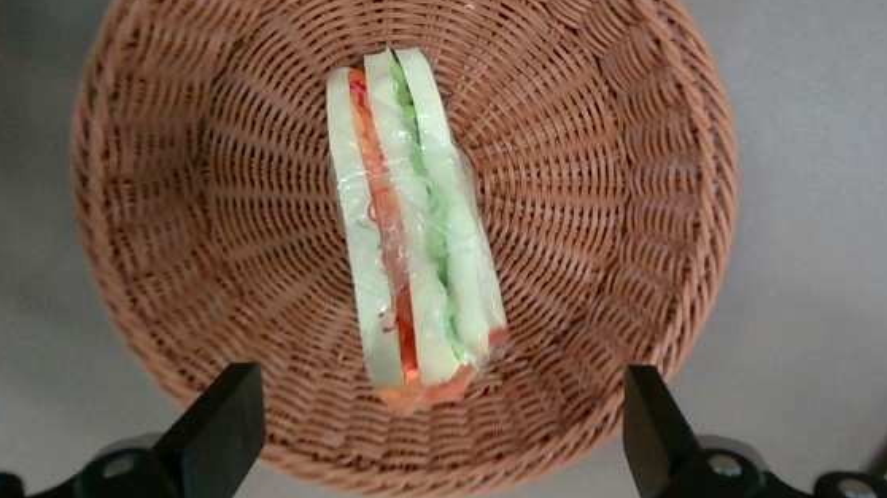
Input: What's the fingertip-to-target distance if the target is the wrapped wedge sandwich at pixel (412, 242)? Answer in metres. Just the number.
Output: 0.075
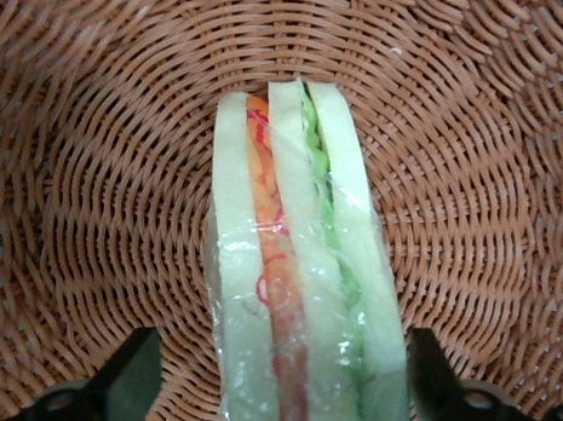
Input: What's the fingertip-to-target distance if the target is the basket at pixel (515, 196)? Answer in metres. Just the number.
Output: 0.112
